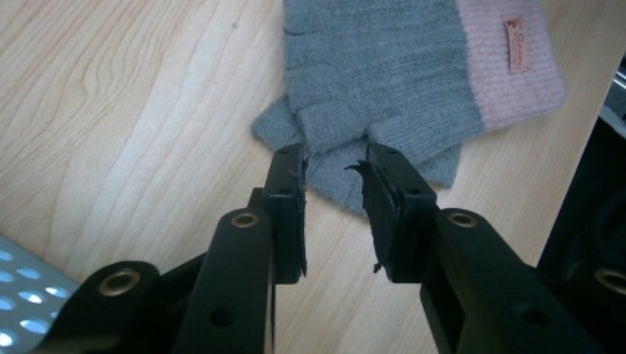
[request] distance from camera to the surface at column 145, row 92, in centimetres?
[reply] 18.4
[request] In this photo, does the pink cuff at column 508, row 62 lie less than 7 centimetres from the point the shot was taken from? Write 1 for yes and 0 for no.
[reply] 0
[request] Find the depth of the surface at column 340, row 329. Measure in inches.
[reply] 6.6
